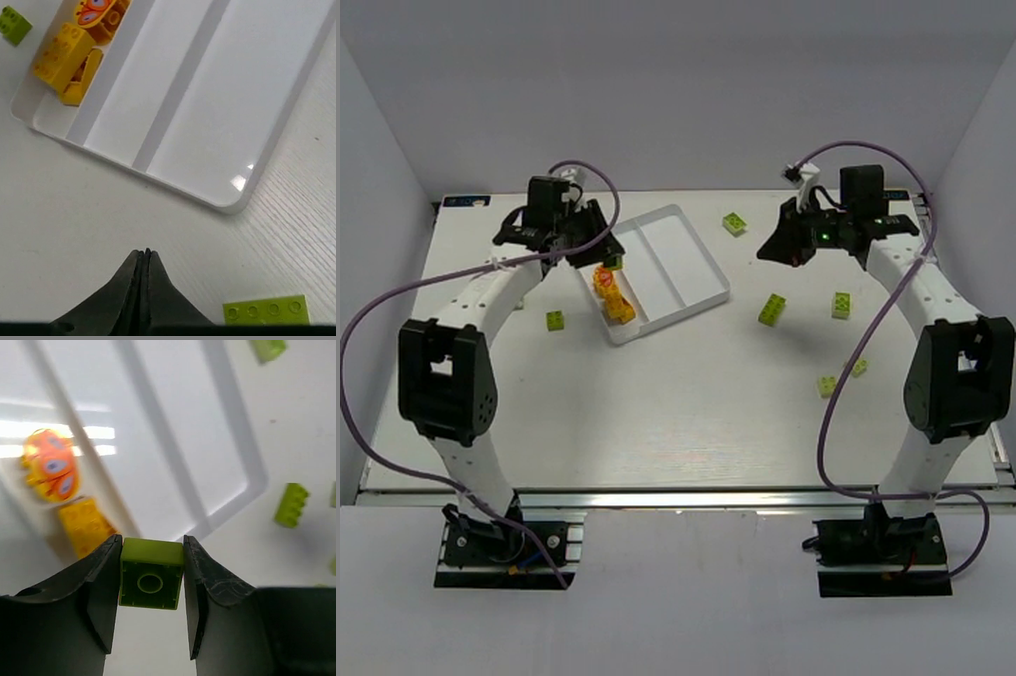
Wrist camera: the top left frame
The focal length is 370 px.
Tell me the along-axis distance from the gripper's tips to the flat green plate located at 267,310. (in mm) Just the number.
44
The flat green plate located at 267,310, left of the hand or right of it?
right
